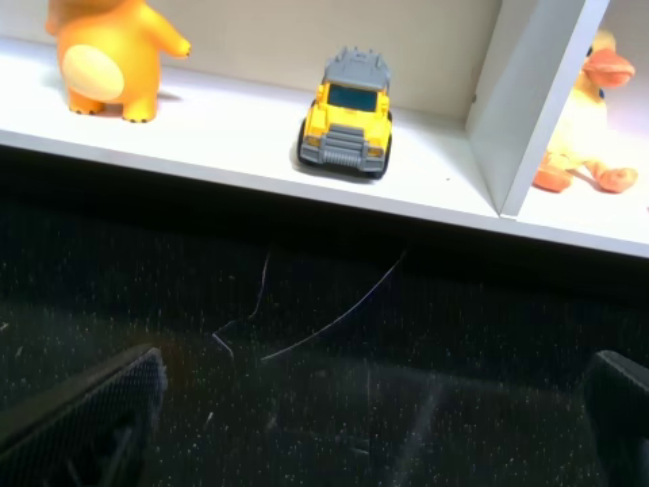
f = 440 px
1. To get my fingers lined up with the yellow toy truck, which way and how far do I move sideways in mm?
left by 14
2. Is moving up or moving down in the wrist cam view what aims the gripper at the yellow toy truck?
up
